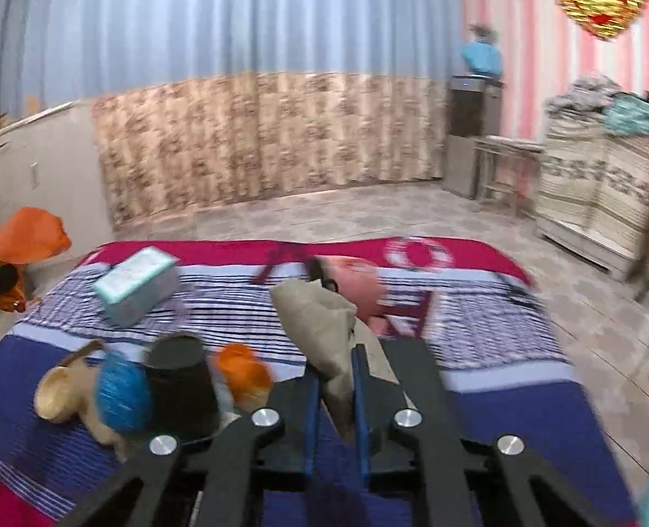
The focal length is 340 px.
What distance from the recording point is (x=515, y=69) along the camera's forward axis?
6.637ft

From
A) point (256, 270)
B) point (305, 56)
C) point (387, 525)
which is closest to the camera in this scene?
point (387, 525)

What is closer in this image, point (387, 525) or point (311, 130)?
point (387, 525)

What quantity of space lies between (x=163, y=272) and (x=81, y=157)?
1689 millimetres

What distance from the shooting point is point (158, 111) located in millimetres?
1891

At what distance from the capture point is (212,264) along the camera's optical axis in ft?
1.541

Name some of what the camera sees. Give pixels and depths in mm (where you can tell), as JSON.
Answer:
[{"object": "blue ball", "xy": [121, 394], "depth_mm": 200}, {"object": "beige plush toy", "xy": [61, 394], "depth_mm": 238}, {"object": "pale blue tissue box", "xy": [137, 285], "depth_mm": 363}, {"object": "crumpled beige-grey wrapper", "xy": [314, 328], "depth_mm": 106}, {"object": "blanket", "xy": [7, 453]}, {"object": "orange bag", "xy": [23, 236]}]

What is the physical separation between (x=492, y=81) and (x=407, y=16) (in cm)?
87.7

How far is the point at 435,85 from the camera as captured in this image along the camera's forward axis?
2.466 m

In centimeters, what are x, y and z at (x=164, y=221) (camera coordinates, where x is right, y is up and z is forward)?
(-113.0, 29.9, 217.2)

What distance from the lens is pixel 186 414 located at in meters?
0.208

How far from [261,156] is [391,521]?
2.404m

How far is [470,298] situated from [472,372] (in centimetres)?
12.1

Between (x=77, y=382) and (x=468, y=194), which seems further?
(x=468, y=194)

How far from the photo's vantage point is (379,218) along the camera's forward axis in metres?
2.078

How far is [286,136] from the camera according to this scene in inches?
91.85

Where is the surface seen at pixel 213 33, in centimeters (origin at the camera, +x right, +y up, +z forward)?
(-75.9, 154.6, 177.4)

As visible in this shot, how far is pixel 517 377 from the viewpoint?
26.9cm
